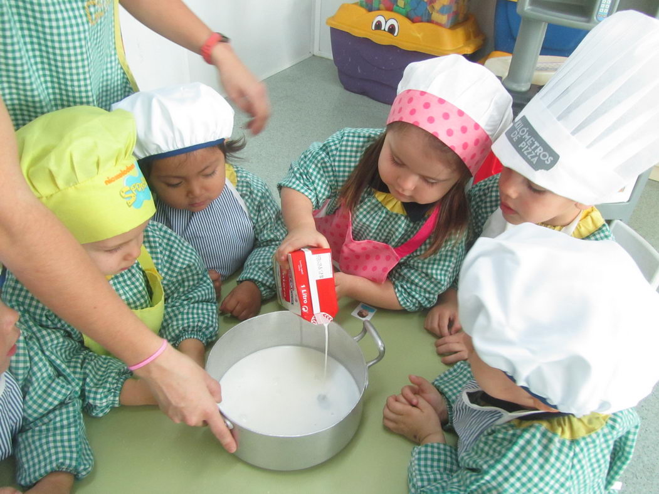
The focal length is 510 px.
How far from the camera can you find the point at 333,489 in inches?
24.5

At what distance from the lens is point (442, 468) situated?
625mm

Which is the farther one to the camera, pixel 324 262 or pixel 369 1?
pixel 369 1

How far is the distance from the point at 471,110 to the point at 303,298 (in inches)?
13.8

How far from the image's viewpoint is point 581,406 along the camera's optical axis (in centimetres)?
46

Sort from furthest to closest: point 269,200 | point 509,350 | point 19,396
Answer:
1. point 269,200
2. point 19,396
3. point 509,350

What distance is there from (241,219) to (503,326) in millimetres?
610

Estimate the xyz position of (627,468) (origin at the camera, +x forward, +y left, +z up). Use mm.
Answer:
(917, -538, -399)

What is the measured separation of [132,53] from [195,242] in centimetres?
94

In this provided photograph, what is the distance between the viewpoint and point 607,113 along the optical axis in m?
0.63

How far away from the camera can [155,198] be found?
896 millimetres

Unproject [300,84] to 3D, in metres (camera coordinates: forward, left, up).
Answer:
(2.33, 0.13, 0.75)

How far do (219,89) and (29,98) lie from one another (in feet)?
4.96

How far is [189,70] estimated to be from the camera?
191 centimetres

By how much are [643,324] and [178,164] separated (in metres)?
0.66

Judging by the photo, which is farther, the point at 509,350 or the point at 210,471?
the point at 210,471

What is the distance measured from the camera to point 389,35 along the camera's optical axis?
6.56ft

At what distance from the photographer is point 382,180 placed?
2.74 ft

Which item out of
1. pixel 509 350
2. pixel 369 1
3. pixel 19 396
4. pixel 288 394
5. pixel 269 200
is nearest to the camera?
pixel 509 350

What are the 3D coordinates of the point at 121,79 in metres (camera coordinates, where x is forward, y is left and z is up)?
(0.77, 0.32, 0.25)

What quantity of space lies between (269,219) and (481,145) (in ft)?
1.46

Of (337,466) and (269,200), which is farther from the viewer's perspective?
(269,200)

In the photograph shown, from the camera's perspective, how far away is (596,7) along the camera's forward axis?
3.26 ft
